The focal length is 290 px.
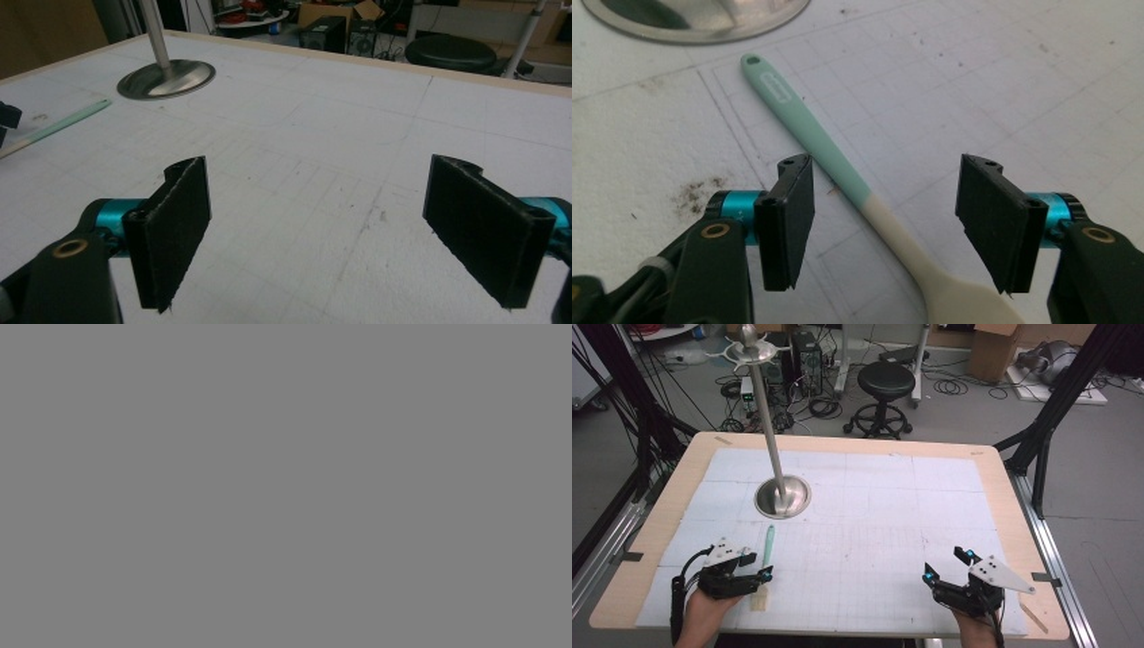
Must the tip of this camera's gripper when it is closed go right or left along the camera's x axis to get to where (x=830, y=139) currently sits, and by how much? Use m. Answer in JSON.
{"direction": "left", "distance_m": 0.023}

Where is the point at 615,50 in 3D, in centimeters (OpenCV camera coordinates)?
(-13.4, -6.2, 16.1)

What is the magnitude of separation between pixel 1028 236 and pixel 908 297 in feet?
0.189

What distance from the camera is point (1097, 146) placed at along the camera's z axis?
0.537 feet

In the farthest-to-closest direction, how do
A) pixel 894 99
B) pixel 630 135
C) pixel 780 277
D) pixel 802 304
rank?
pixel 894 99, pixel 630 135, pixel 802 304, pixel 780 277

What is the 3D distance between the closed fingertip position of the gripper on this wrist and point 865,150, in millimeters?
34

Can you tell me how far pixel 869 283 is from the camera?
111 millimetres

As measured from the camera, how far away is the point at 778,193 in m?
0.073

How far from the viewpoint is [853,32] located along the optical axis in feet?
0.639

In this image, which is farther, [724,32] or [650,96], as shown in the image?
[724,32]

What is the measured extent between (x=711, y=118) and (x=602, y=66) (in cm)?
7.0

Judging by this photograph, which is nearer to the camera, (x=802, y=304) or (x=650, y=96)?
(x=802, y=304)

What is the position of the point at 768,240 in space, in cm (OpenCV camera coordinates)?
(-2.1, 1.9, 6.9)

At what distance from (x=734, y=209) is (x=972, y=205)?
0.227 ft

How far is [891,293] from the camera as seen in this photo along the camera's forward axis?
0.361 feet

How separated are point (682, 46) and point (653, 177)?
0.088m

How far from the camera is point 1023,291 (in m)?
0.073

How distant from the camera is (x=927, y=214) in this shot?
129 millimetres

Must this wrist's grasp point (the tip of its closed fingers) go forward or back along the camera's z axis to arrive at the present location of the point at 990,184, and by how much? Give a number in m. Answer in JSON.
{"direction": "back", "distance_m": 0.033}

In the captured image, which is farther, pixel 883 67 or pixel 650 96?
pixel 883 67

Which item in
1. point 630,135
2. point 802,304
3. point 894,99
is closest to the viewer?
point 802,304

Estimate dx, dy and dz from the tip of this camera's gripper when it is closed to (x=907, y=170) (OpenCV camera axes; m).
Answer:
(0.014, -0.003, 0.027)

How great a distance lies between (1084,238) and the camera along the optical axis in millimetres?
62

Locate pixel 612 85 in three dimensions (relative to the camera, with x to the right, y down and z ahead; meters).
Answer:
(-0.125, -0.039, 0.148)

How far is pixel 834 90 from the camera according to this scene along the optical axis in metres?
0.164

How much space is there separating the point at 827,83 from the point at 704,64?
70 millimetres

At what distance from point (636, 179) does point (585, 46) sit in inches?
3.86
